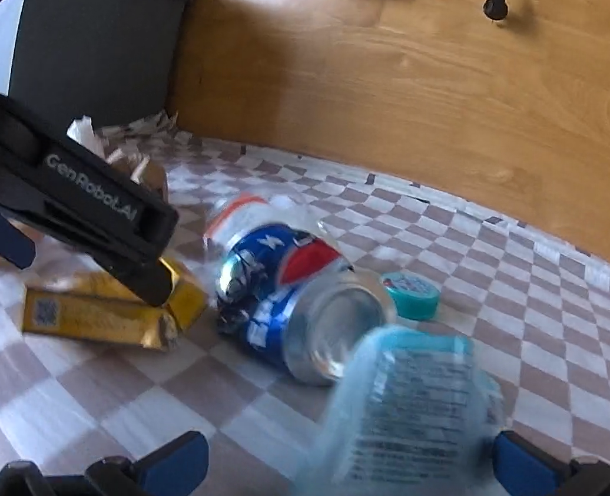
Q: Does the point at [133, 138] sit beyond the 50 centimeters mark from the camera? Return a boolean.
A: true
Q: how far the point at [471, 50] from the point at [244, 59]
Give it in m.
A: 0.399
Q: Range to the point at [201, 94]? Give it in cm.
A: 81.2
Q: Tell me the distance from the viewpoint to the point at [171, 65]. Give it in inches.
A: 32.1
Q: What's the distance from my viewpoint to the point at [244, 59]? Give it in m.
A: 0.750
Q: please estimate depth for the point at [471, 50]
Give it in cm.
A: 55.0
